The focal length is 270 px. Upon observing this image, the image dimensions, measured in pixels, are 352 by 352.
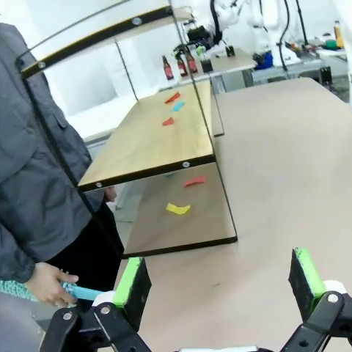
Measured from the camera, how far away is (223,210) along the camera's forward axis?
0.474 m

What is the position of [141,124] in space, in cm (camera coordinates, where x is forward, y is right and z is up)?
(50.2, -6.8, 9.9)

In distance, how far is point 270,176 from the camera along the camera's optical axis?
513 mm

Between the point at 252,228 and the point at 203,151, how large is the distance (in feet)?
0.551

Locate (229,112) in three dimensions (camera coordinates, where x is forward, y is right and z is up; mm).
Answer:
(859, 175, 212)

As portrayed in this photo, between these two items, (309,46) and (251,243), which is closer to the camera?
(251,243)

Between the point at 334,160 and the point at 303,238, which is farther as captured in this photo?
the point at 334,160

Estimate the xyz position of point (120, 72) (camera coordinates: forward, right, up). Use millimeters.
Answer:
(2067, -469, 848)

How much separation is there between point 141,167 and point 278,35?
1.976 m

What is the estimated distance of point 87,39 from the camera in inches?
10.11

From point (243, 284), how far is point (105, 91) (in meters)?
2.588

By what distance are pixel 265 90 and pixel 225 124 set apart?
0.305m

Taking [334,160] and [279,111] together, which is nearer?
[334,160]

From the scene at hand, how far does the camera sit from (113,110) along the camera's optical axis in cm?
141.8

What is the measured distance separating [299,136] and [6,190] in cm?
68.9

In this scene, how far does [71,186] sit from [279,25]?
1.935m

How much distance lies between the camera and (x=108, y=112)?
1.407m

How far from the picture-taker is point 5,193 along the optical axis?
1.595 feet

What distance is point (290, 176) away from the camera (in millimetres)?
493

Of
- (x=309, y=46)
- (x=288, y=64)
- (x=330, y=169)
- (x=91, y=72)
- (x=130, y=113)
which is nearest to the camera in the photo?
(x=330, y=169)

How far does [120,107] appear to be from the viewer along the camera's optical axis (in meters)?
1.407

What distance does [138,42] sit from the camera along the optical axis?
6.742ft

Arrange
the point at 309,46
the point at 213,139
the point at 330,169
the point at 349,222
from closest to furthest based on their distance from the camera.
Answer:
the point at 349,222, the point at 330,169, the point at 213,139, the point at 309,46
